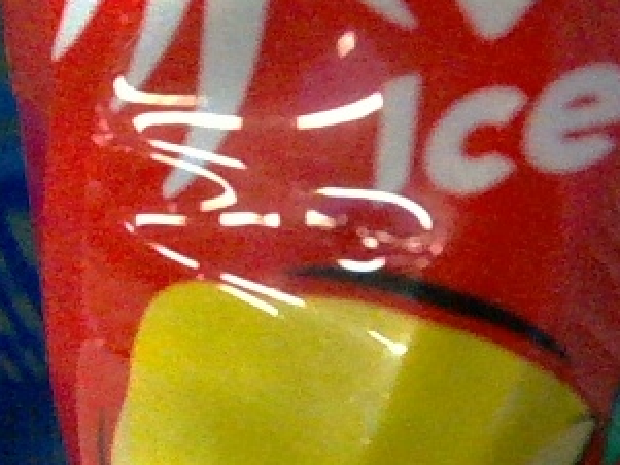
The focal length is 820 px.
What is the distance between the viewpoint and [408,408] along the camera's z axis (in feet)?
0.193

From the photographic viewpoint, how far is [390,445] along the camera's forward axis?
5.9 centimetres

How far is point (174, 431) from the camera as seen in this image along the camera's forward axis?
0.201 feet

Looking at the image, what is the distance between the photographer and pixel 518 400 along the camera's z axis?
0.061 meters
